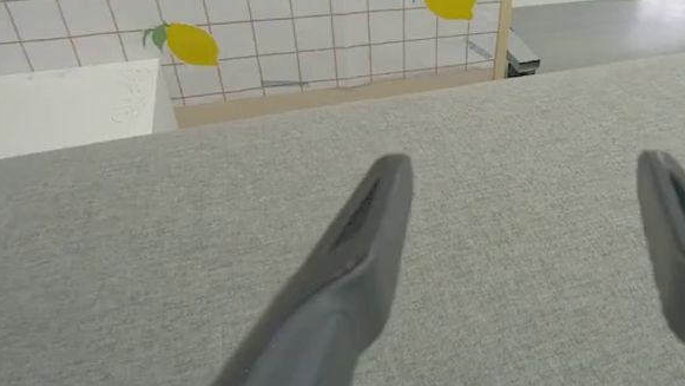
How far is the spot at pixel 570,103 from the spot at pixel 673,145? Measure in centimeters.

around 6.2 cm

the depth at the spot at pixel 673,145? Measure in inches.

around 10.3 in

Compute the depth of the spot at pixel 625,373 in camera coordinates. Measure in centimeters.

around 17.4 cm

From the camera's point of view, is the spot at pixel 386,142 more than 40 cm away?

no

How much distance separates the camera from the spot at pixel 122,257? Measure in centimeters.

around 23.8 cm

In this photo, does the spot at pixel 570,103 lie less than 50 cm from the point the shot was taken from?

yes

